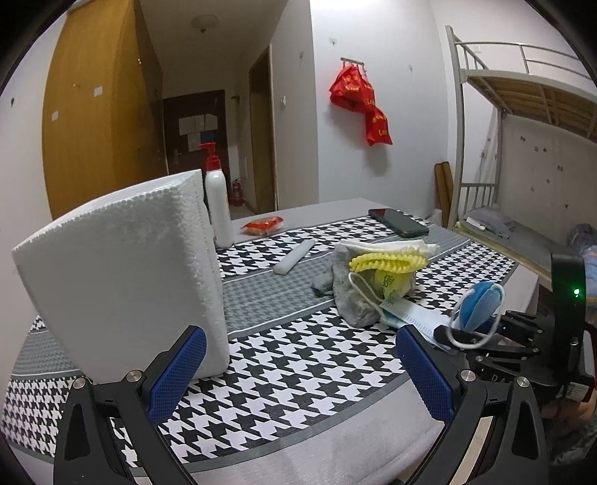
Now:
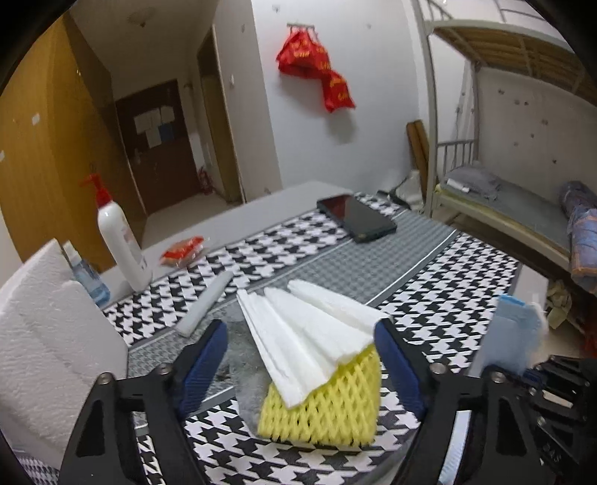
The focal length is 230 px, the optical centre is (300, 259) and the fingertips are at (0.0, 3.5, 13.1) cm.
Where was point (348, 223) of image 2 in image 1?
[394, 225]
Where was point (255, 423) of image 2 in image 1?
[354, 316]
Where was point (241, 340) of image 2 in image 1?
[342, 266]
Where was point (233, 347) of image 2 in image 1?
[337, 271]
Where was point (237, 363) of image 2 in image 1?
[338, 280]
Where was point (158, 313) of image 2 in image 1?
[249, 261]
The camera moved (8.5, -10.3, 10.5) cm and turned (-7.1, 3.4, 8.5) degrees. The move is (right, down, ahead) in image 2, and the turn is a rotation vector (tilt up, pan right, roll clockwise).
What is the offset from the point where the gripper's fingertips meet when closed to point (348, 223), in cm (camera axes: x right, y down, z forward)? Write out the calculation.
Same point in image 1: (394, 225)
Lens distortion: too large to triangulate
Depth by eye ≈ 35.7 cm
Right of the camera ≈ 7.7 cm
Down from the camera ≈ -5.7 cm
Offset = (right, down, depth) - fingertips = (7.7, -5.7, 35.7) - (0.0, 3.5, 13.1) = (7.7, -9.2, 22.6) cm
Between the fingers? no
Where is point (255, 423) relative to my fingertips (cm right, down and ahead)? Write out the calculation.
Same point in image 1: (354, 316)
Lens distortion: too large to triangulate
Depth by eye ≈ 14.1 cm
Right of the camera ≈ -3.4 cm
Down from the camera ≈ 12.5 cm
Offset = (right, down, depth) - fingertips = (-3.4, 12.5, 14.1) - (0.0, 3.5, 13.1) = (-3.4, 9.0, 1.0) cm
Between the fingers? no
